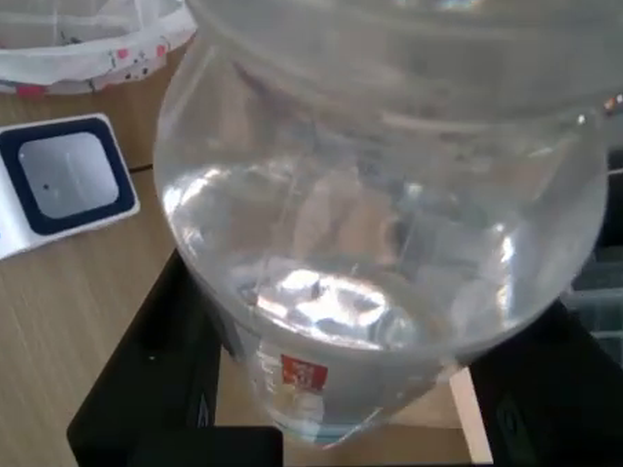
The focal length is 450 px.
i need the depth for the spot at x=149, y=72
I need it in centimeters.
Maybe 50.1 centimeters.
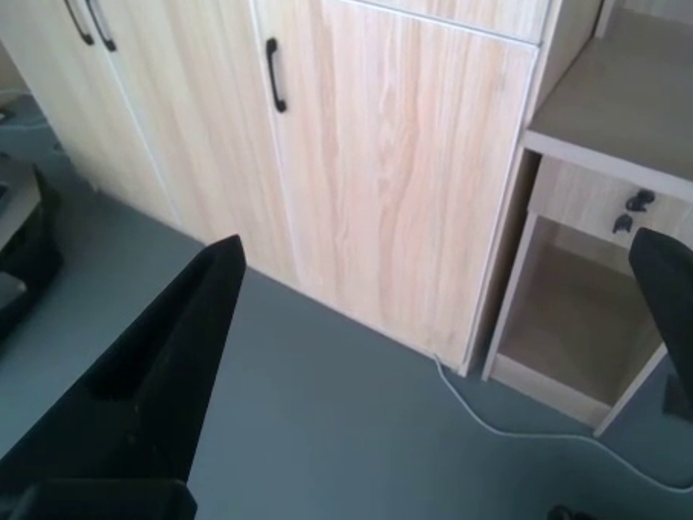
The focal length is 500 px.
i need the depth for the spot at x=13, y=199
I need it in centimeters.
Maybe 116.2 centimeters.
